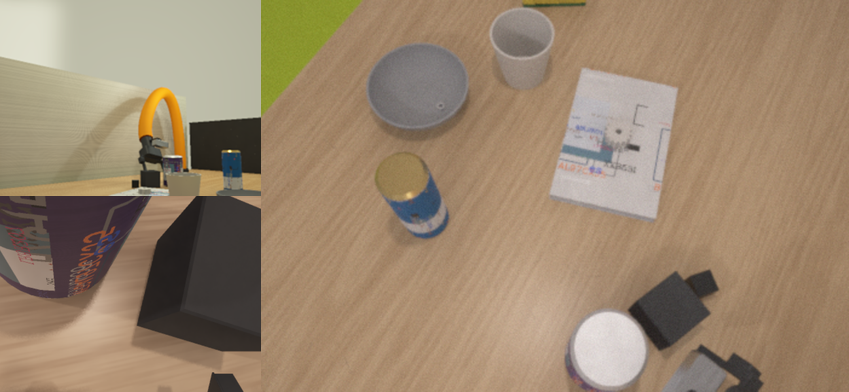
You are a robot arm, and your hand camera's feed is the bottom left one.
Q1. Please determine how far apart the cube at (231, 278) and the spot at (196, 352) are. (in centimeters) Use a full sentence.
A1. The direct distance between the cube at (231, 278) and the spot at (196, 352) works out to 6.6 cm.

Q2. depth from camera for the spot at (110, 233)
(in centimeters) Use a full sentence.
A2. Along the camera's viewing axis, the spot at (110, 233) is 7.2 cm out.

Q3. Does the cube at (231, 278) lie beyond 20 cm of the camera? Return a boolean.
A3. false

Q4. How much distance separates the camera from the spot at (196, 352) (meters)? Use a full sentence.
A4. The distance between the lens and the spot at (196, 352) is 0.153 m.

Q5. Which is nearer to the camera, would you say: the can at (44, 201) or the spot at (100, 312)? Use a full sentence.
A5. Out of the can at (44, 201) and the spot at (100, 312), closest to the camera is the can at (44, 201).

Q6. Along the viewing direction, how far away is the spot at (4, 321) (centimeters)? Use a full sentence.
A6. Measured from the camera, the spot at (4, 321) is 12.7 cm away.

